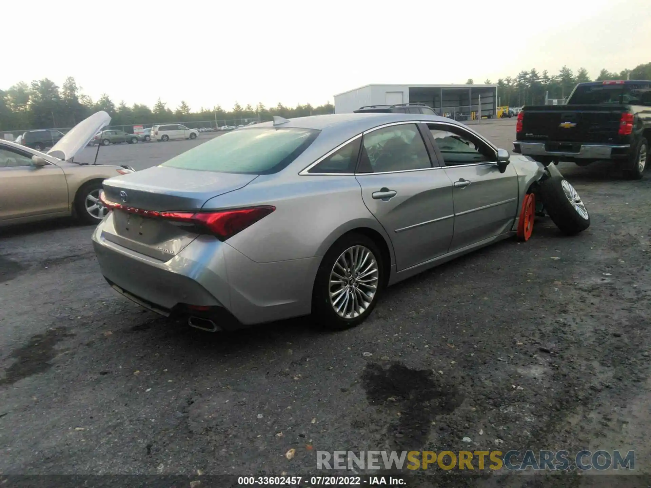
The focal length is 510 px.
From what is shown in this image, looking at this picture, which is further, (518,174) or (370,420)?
(518,174)

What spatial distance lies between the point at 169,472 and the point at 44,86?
8810 cm

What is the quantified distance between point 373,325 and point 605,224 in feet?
13.9

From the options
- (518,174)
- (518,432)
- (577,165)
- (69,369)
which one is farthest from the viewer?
(577,165)

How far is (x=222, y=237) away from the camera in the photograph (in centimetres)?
299

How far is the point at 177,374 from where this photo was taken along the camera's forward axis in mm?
3246

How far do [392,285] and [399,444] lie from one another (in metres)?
2.28

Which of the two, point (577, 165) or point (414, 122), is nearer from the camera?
point (414, 122)

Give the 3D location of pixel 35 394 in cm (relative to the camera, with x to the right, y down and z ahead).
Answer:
(-176, 91, 306)

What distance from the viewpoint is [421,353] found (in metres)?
3.40

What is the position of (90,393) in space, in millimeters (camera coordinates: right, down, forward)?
(-1419, 904, 3053)

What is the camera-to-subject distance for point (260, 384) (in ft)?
10.2

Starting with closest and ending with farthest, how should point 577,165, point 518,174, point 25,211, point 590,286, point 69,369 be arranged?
1. point 69,369
2. point 590,286
3. point 518,174
4. point 25,211
5. point 577,165

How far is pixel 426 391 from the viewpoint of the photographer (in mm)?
2955

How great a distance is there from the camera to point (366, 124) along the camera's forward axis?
4.09m

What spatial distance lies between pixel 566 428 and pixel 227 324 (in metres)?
1.97

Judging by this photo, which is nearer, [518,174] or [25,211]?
[518,174]

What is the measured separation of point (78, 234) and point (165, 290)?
492cm

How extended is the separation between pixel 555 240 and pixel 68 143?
7216 millimetres

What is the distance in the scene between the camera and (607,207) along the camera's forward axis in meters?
7.42

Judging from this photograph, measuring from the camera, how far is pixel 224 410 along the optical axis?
112 inches

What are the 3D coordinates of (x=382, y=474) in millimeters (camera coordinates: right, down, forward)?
(267, 1070, 2348)

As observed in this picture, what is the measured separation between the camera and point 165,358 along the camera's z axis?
136 inches
